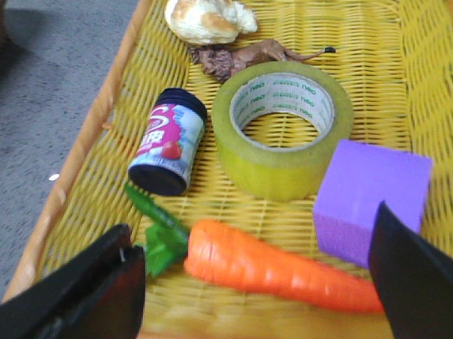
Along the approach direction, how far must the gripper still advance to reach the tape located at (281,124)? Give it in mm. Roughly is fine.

247

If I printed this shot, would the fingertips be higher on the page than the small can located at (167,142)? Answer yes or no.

No.

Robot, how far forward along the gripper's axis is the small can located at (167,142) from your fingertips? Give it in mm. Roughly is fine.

183

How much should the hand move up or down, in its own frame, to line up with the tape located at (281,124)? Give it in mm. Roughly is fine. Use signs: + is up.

-40

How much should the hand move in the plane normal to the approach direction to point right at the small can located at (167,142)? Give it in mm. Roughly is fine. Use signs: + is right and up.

[-64, -35]

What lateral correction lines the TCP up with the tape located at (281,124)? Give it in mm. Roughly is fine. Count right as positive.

29

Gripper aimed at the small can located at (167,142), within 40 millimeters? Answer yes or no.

No.

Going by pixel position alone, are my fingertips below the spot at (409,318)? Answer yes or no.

No.

